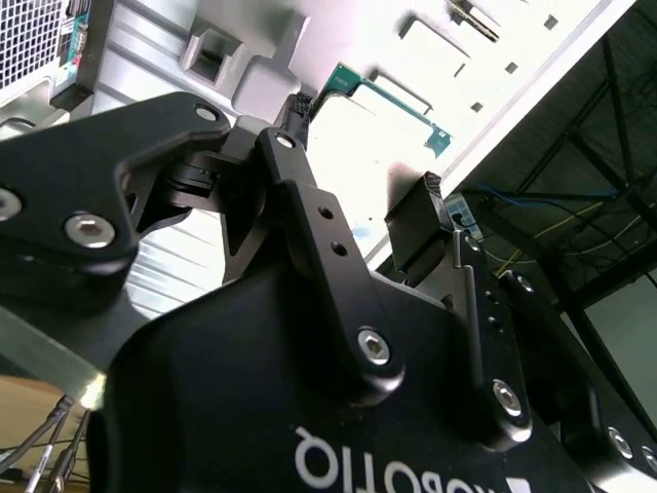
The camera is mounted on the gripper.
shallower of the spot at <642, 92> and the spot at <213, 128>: the spot at <213, 128>
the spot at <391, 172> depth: 155mm
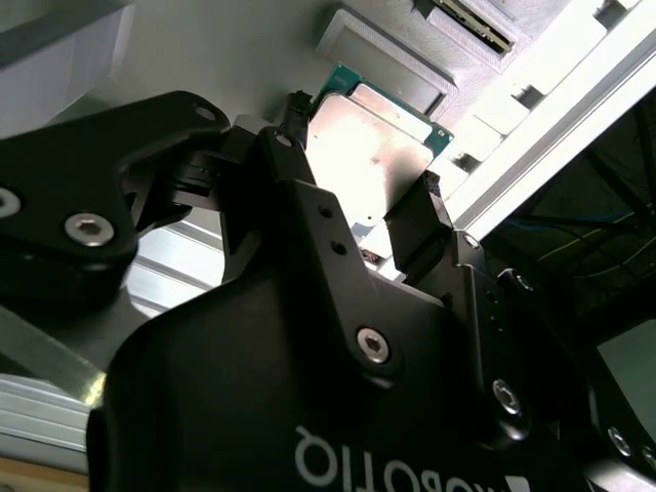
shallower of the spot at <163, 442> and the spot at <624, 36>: the spot at <163, 442>
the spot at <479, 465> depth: 71mm
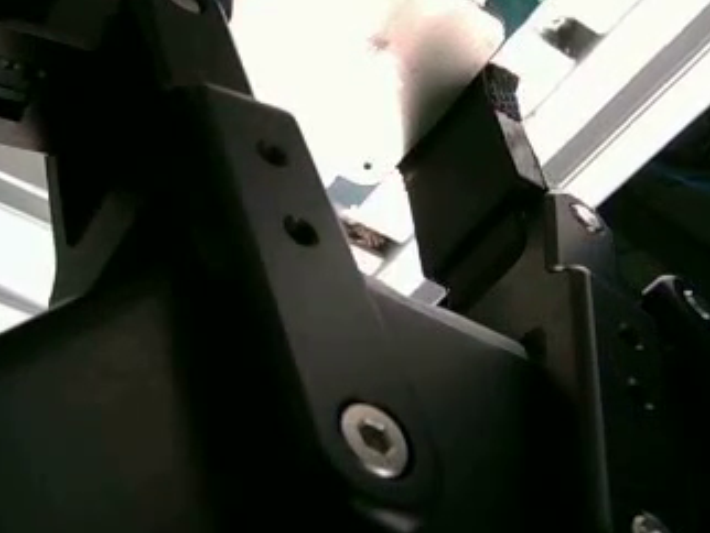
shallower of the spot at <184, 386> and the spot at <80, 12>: the spot at <184, 386>
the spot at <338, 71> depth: 152mm
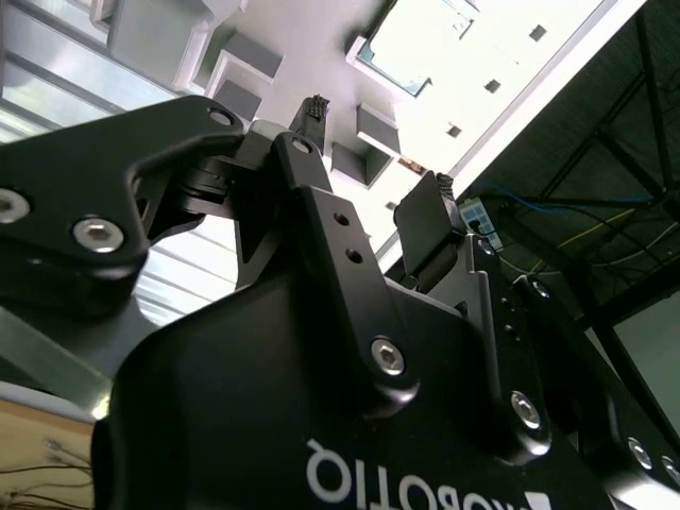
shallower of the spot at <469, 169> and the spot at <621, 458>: the spot at <621, 458>
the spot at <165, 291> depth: 437mm
